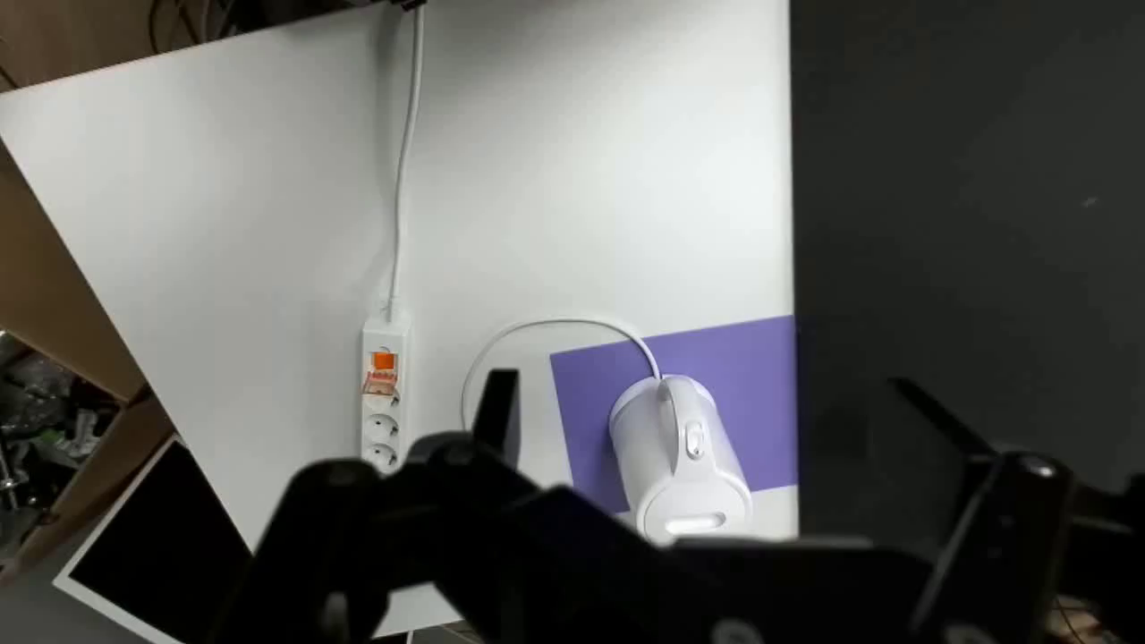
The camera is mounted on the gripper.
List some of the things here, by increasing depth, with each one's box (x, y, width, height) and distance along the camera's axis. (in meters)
1. white electric kettle: [609, 376, 143, 168]; 0.638 m
2. white power strip: [360, 311, 52, 163]; 0.710 m
3. purple paper sheet: [550, 317, 247, 196]; 0.798 m
4. cardboard box: [0, 145, 173, 440]; 1.032 m

